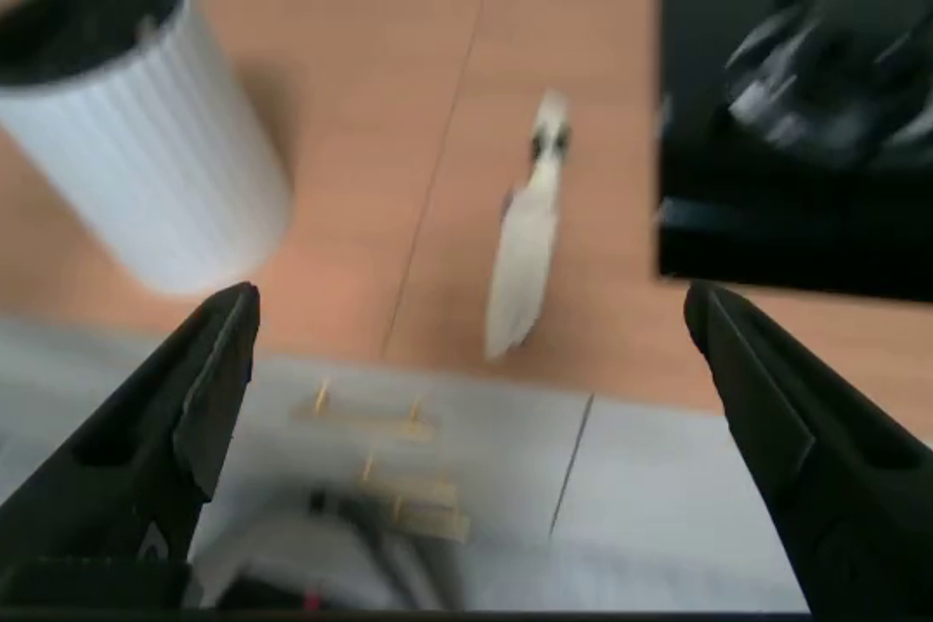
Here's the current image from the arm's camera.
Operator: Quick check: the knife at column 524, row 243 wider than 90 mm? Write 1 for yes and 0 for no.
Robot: 0
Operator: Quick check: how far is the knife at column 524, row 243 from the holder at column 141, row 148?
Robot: 27.4 cm
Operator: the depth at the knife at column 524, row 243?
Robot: Around 43.6 cm.
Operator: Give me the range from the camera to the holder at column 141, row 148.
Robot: Roughly 36.1 cm from the viewpoint.
